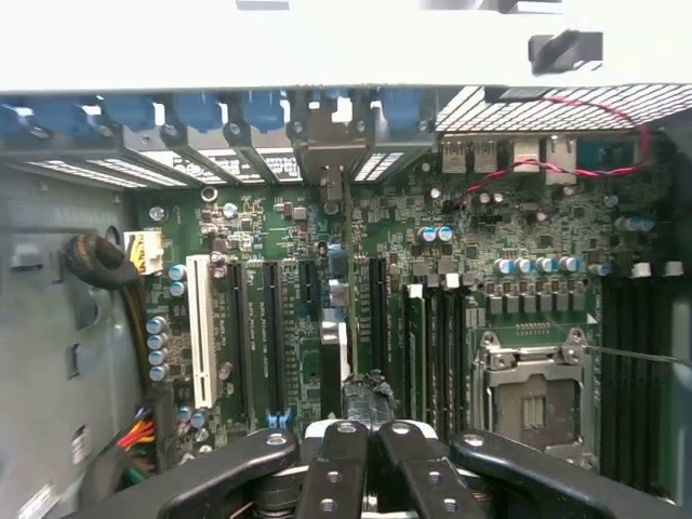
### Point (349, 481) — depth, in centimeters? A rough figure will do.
Maybe 8 centimeters.

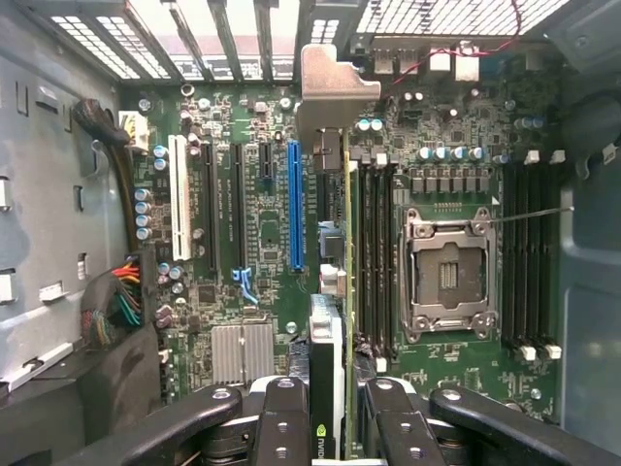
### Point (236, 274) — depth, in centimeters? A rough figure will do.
Maybe 27 centimeters.

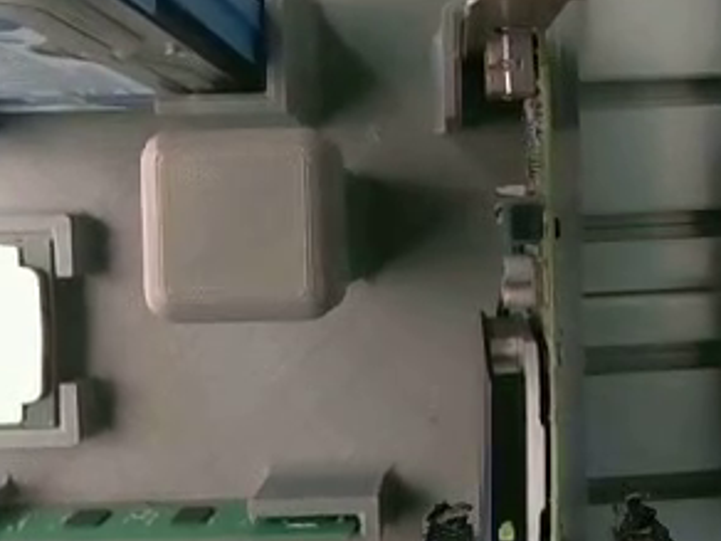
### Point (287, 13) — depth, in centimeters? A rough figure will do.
Maybe 25 centimeters.

